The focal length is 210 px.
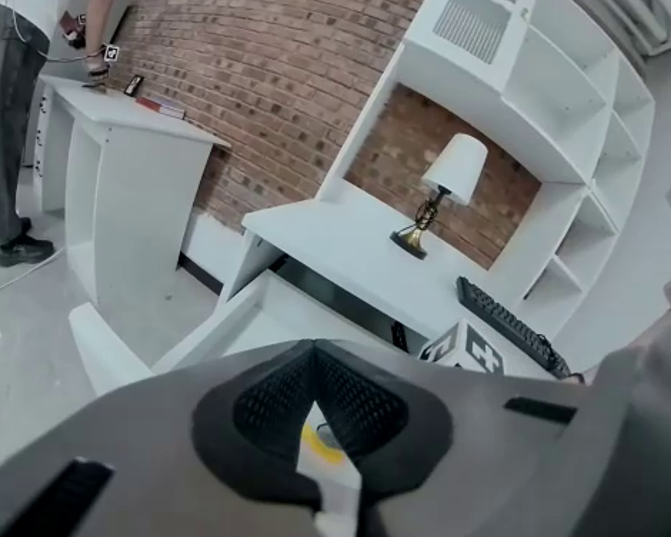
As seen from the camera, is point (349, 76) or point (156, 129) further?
point (349, 76)

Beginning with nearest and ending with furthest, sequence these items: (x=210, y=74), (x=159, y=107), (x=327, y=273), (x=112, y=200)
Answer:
(x=327, y=273) < (x=112, y=200) < (x=159, y=107) < (x=210, y=74)

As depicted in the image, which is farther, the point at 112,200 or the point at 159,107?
the point at 159,107

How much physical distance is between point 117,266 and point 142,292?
258 millimetres

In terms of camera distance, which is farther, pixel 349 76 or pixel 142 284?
pixel 142 284

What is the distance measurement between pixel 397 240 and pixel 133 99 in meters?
1.584

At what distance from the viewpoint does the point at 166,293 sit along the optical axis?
90.6cm

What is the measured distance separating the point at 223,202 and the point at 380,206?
2.439 ft

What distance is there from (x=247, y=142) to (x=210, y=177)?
0.272 m

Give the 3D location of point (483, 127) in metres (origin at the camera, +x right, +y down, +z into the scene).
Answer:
(0.544, -0.476, 0.601)

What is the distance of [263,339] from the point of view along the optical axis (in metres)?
0.364

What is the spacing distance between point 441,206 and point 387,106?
17.79 inches

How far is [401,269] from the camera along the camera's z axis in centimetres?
43.7

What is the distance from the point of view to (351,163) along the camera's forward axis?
0.799 m

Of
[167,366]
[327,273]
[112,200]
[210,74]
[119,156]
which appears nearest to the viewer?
[167,366]

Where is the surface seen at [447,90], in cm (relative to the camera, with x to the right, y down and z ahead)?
(37.3, -54.2, 51.2)

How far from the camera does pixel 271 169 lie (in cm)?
85.0

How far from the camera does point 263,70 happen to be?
2.224 feet

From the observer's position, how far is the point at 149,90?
2.412 feet

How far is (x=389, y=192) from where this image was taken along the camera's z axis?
32.42 inches

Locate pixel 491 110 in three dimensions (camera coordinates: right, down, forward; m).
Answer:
(0.487, -0.449, 0.476)

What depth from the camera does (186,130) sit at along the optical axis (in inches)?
24.13

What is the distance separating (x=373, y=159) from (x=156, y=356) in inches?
46.52
